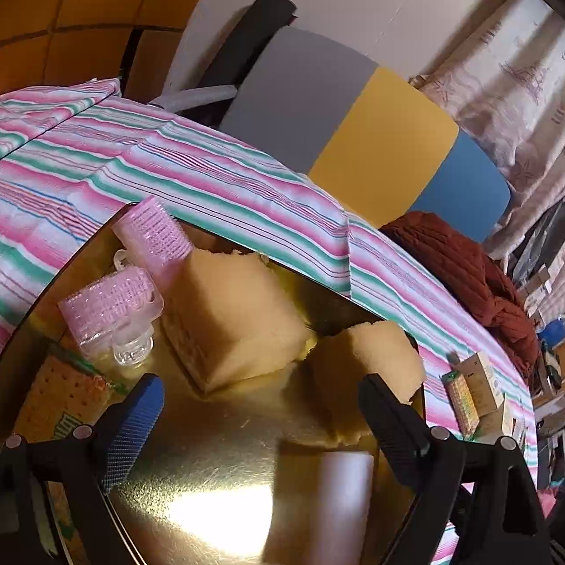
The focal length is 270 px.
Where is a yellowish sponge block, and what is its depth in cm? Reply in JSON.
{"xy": [231, 322], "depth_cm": 14.1}
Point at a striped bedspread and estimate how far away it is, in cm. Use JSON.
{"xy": [66, 140], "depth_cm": 26.6}
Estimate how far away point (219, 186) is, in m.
0.316
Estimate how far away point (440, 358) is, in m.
0.329
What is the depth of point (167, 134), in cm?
35.0
